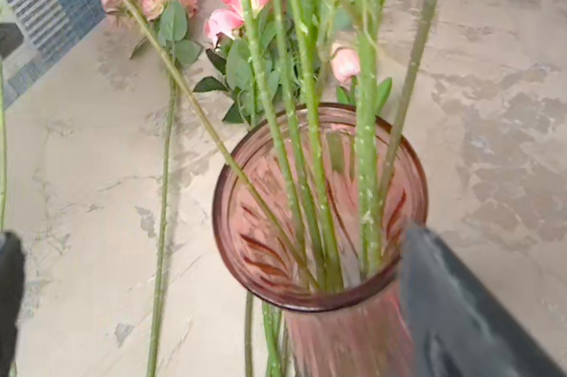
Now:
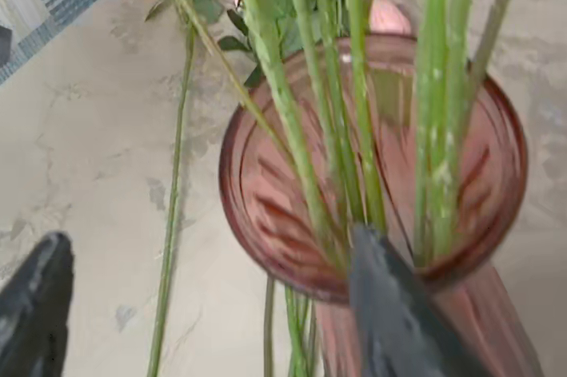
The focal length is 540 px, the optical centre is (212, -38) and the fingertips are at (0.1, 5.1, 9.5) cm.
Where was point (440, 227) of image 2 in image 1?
[370, 254]
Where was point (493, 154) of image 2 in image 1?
[408, 198]
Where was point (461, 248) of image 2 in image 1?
[383, 269]
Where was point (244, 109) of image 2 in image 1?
[228, 166]
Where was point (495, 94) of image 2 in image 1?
[409, 152]
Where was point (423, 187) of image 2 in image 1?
[360, 224]
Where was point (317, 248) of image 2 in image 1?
[285, 271]
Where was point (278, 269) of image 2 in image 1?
[257, 288]
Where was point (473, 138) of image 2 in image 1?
[396, 186]
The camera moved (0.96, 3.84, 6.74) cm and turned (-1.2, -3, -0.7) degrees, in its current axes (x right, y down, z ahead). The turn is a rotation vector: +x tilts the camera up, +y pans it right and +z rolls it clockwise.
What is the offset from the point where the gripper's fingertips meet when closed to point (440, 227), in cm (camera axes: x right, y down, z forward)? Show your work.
Match in image 1: (370, 254)
Lens distortion: small
Corrected for the turn = (370, 254) rotated by (1.2, 3, 0.7) degrees = (396, 246)
Shift in x = 396 − 440 = -44 px
Pixels from centre = 396 − 212 = 184 px
Depth = (focal length × move right − pixels from centre × move ahead) / shift = (540 × 0.96 − 184 × 6.74) / (-44) = (518.4 − 1240.16) / (-44) = -721.76 / (-44) = 16.4 cm
Right of the camera ≈ 6.9 cm
Down from the camera ≈ 7.5 cm
Offset = (right, down, depth) − fingertips = (6.9, 7.5, 16.4) − (0.1, 5.1, 9.5) = (6.8, 2.4, 6.9) cm
Between the fingers? no
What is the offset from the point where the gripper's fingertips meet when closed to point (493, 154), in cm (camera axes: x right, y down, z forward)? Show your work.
Match in image 1: (408, 198)
Lens distortion: small
Corrected for the turn = (408, 198) rotated by (1.2, 3, 0.7) degrees = (436, 192)
Shift in x = 436 − 493 = -57 px
Pixels from centre = 436 − 212 = 224 px
Depth = (focal length × move right − pixels from centre × move ahead) / shift = (540 × 0.96 − 224 × 6.74) / (-57) = (518.4 − 1509.76) / (-57) = -991.36 / (-57) = 17.4 cm
Right of the camera ≈ 9.1 cm
Down from the camera ≈ 5.8 cm
Offset = (right, down, depth) − fingertips = (9.1, 5.8, 17.4) − (0.1, 5.1, 9.5) = (9.0, 0.7, 7.9) cm
Between the fingers? no
